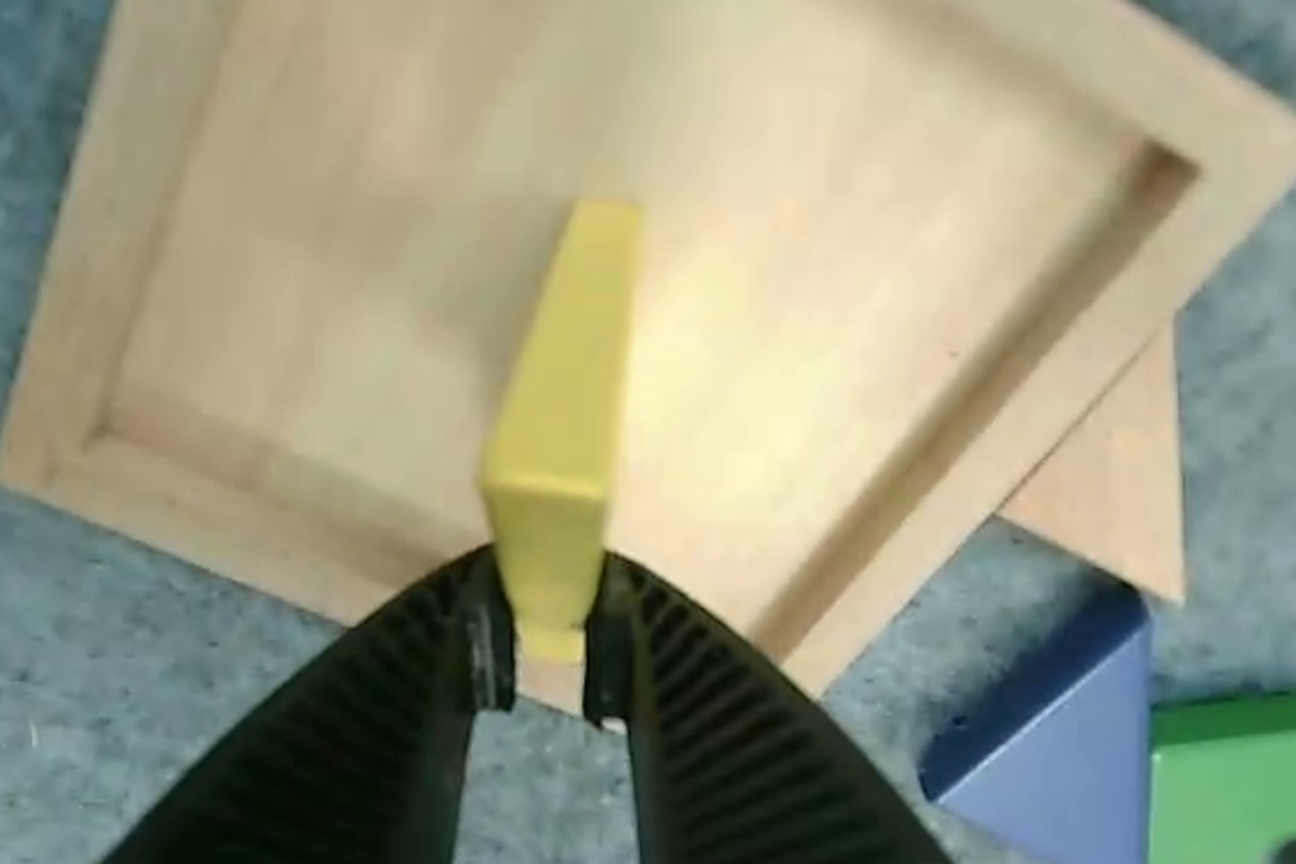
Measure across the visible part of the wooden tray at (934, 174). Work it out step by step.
Real size ≈ 12.4 cm
Opposite edges: (94, 89), (1123, 363)
Size in the image = √((1123 - 94)² + (363 - 89)²) = 1065 px
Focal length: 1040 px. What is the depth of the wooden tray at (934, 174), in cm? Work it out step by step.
Depth = focal length · real size / size in the image = 1040 · 12.4 / 1065 = 12.1 cm
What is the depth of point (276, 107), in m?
0.122
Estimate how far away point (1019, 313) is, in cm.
13.4
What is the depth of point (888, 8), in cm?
11.7
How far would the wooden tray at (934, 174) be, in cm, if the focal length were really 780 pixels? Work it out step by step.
Depth = focal length · real size / size in the image = 780 · 12.4 / 1065 = 9.1 cm
